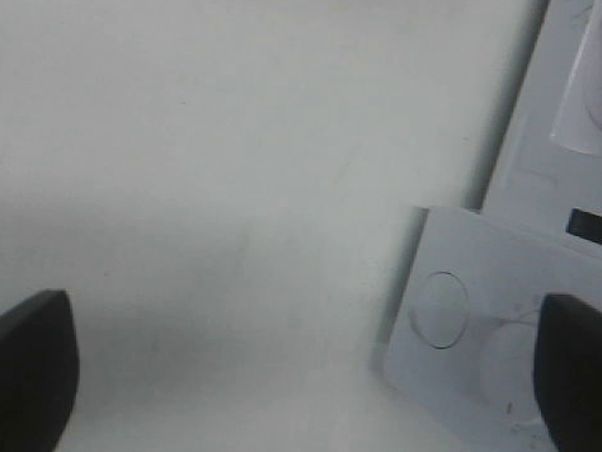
Depth of the spot at pixel (578, 340) from the viewer? Use m. A rough figure will do. Return JSON.
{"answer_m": 0.11}
Please compute the straight-line distance between the spot at pixel (311, 415) and the spot at pixel (59, 60). Use m. A rough figure will do. Return JSON.
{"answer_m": 0.22}
Let me know the depth of the spot at pixel (59, 60). Use m. A rough figure will do. Return JSON.
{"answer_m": 0.24}
How far off is the spot at pixel (164, 257) from whoever took this picture? Use m. A rough figure will do. Return JSON.
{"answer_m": 0.29}
Distance between the spot at pixel (578, 340) and the spot at pixel (480, 258) please
Use m. A rough figure will do. Return JSON.
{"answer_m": 0.19}
Tell me which of the spot at pixel (480, 258) and the spot at pixel (549, 312) is more distant from the lens. Return JSON.
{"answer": "spot at pixel (480, 258)"}
How far is the spot at pixel (225, 451) from where the picture was taken? Use m. A rough figure will do. Return JSON.
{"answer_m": 0.33}
